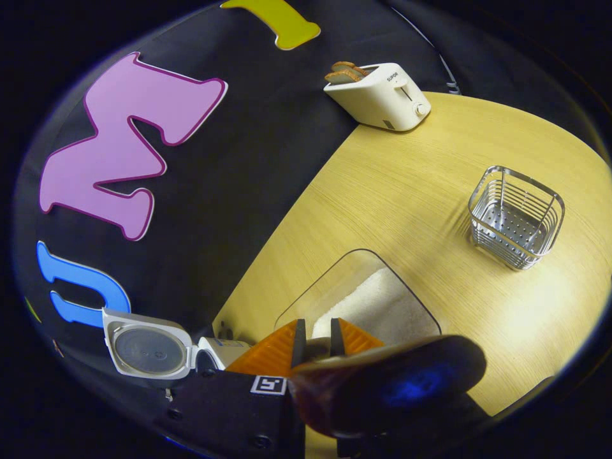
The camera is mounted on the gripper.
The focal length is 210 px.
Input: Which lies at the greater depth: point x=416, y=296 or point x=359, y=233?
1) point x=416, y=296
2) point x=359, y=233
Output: 2
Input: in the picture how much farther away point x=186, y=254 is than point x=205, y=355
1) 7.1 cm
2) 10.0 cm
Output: 2
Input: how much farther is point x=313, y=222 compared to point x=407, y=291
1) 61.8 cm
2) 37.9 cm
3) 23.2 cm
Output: 3
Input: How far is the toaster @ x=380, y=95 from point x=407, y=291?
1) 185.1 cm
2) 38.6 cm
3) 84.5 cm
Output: 2
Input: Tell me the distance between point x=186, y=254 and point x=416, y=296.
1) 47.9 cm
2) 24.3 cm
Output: 1
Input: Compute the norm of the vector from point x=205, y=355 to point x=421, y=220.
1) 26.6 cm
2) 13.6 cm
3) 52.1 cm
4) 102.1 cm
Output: 3
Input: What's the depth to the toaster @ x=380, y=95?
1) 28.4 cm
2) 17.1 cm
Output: 1
